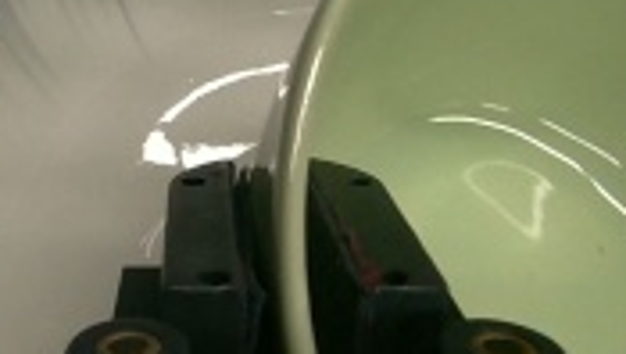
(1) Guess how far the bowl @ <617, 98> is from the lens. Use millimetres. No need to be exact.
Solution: About 159mm
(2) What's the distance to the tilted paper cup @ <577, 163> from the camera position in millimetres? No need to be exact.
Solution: The camera can't see the tilted paper cup from here.
